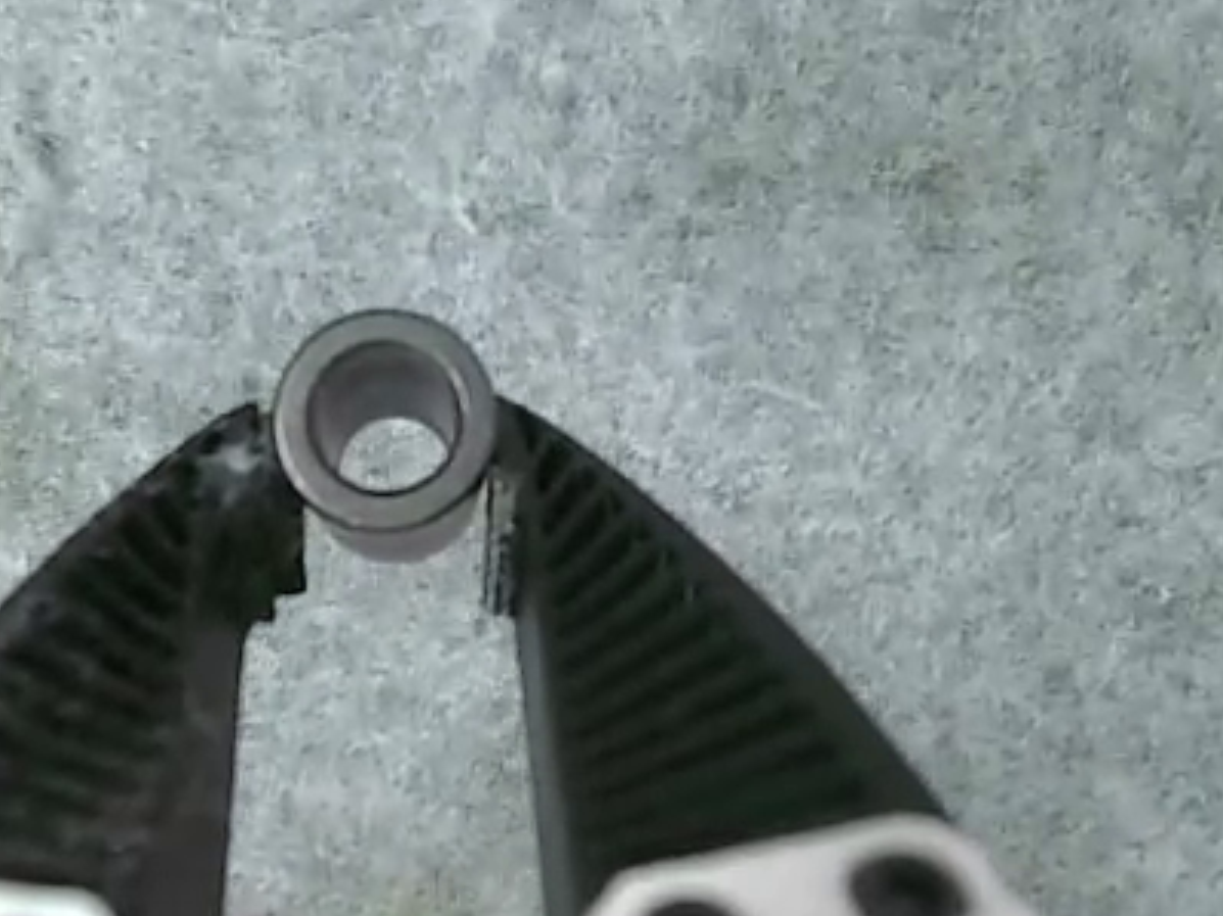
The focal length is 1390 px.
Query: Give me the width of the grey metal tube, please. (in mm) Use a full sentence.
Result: The width across the grey metal tube works out to 20 millimeters.
